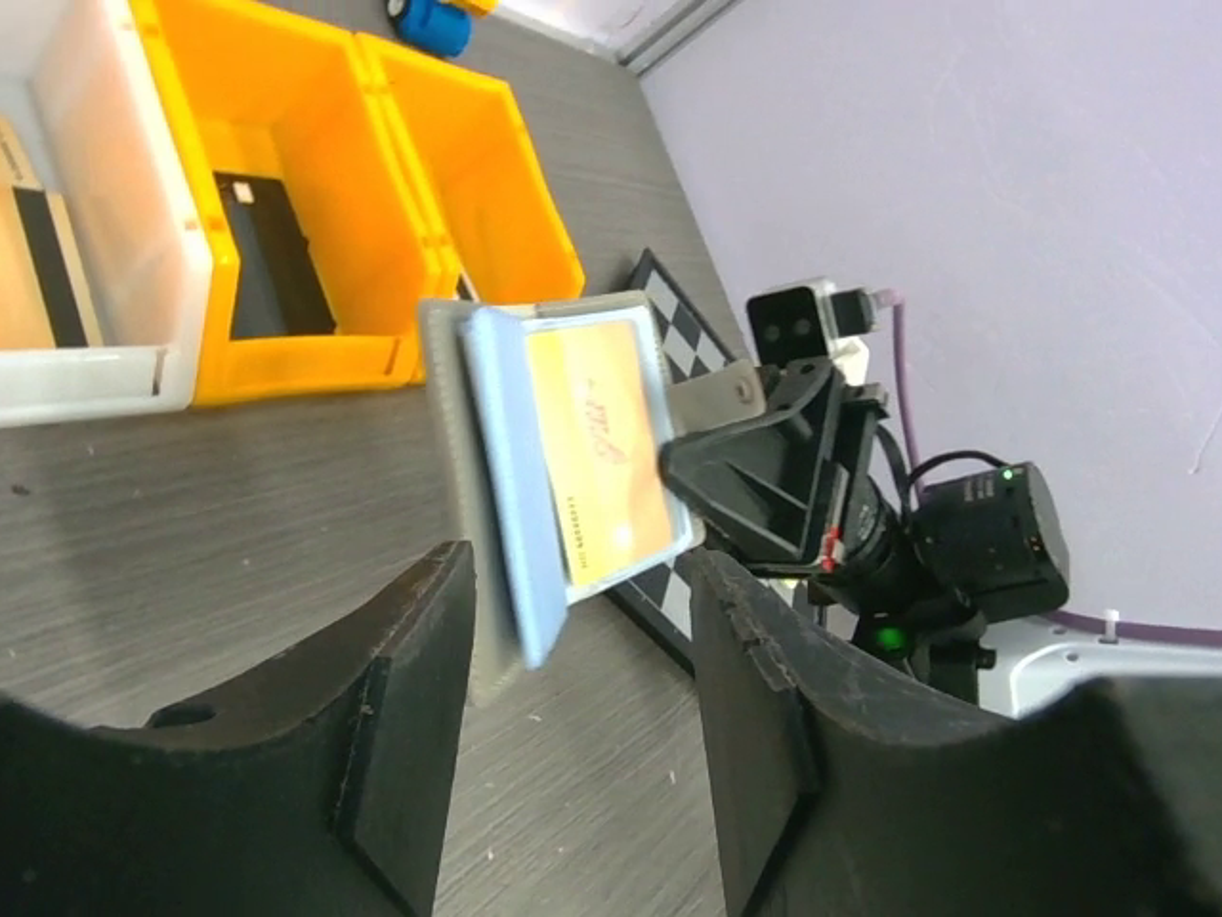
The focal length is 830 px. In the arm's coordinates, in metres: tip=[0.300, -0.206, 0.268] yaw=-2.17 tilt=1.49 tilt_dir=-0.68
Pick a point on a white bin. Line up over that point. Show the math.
White bin: at (35, 62)
Spot straight below the gripper: (86, 780)
Error right in the image ≈ -0.121 m
Error up in the image ≈ 0.265 m
Image right, in the arm's axes = (cos(yaw), sin(yaw)) = (cos(-2.17), sin(-2.17)) = (-0.564, -0.826)
Image up, in the arm's axes = (-sin(yaw), cos(yaw)) = (0.826, -0.564)
Move = error right × image right + error up × image up = -0.121 × (-0.564, -0.826) + 0.265 × (0.826, -0.564) = (0.287, -0.050) m
Target = tip + move = (0.300, -0.206) + (0.287, -0.050) = (0.587, -0.256) m
Distance to move = √(0.287² + (-0.050)²) = 0.291 m
Lined up to begin with (within 0.02 m)? 0.291 ≥ 0.02, so no
